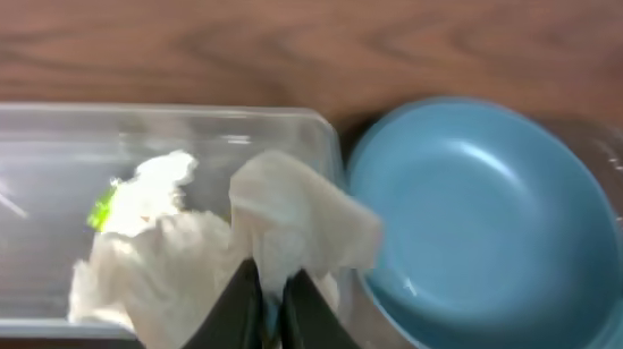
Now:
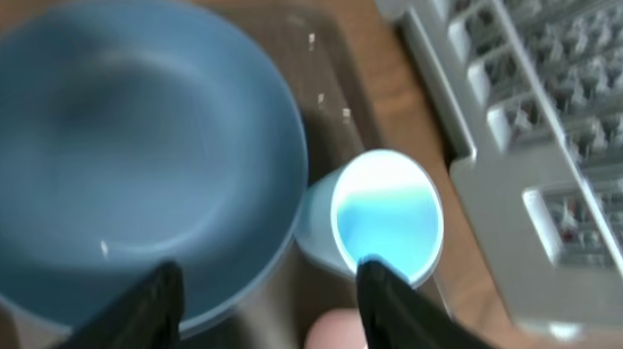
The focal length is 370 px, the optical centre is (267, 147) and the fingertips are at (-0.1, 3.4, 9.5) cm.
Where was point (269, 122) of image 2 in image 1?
[578, 227]
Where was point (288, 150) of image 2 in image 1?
[596, 258]
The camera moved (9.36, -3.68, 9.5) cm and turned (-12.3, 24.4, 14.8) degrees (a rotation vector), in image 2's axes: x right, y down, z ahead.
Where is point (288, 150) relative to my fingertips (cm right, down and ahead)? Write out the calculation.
In image 1: (596, 258)
Lens distortion: small
Corrected for the turn = (596, 258) rotated by (12.3, -24.4, -14.8) degrees = (383, 111)
Disparity in x = 383 - 288 = 95 px
Pixels from centre = 383 - 267 = 116 px
Depth = (focal length * move right - pixels from centre * move ahead) / disparity = (370 * 9.36 - 116 * 9.5) / 95 = (3463.2 - 1102) / 95 = 2361.2 / 95 = 24.9 cm
Right of the camera = (x - centre x) * depth / focal length = (288 - 267) * 24.9 / 370 = 1.4 cm
Down from the camera = (y - centre y) * depth / focal length = (150 - 147) * 24.9 / 370 = 0.2 cm
From the fingertips = (right, down, depth) - fingertips = (1.4, 0.2, 24.9) - (-0.1, 3.4, 9.5) = (1.5, -3.2, 15.4) cm
Between the fingers? no
